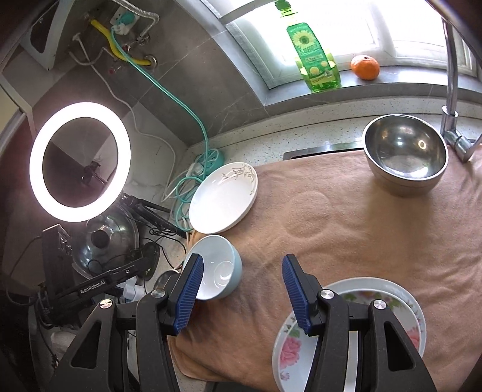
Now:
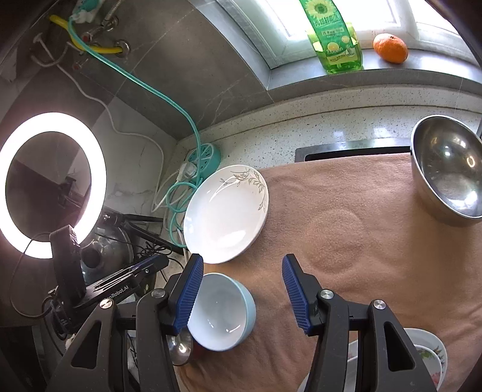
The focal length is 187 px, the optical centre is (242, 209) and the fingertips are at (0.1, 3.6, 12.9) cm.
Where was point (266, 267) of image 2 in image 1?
[252, 235]
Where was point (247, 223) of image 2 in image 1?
[240, 204]
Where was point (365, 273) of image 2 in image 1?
[331, 235]
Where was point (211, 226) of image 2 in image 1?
[212, 207]
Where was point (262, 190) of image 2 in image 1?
[254, 180]
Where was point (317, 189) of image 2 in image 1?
[295, 178]
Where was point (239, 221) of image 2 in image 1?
[233, 204]
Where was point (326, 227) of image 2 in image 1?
[300, 204]
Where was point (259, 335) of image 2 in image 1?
[244, 294]
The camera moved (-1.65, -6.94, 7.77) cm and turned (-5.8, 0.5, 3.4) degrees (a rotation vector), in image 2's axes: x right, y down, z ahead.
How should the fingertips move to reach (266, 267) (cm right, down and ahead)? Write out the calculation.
In image 1: (252, 235)
Lens distortion: small
Without the rotation = (252, 235) rotated by (5.8, -0.5, -3.4) degrees = (251, 215)
Parallax in y = 215 − 267 = -52 px
Pixels from centre = 215 − 209 = 6 px
Depth = (focal length × move down − pixels from centre × move ahead) / parallax = (187 × (-6.94) − 6 × 7.77) / (-52) = (-1297.78 − 46.62) / (-52) = -1344.4 / (-52) = 25.9 cm
Right of the camera ≈ 3.5 cm
Down from the camera ≈ 8.3 cm
From the fingertips = (right, down, depth) − fingertips = (3.5, 8.3, 25.9) − (0.1, 3.6, 12.9) = (3.4, 4.7, 13.0) cm
Would the fingertips close on that exact spot? no
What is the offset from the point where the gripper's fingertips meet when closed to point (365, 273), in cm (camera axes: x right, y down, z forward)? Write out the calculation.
In image 1: (331, 235)
Lens distortion: too large to triangulate
Depth by eye ≈ 17.6 cm
Right of the camera ≈ 14.7 cm
Down from the camera ≈ 7.5 cm
From the fingertips = (right, down, depth) − fingertips = (14.7, 7.5, 17.6) − (0.1, 3.6, 12.9) = (14.6, 3.9, 4.7) cm
Would the fingertips close on that exact spot? no
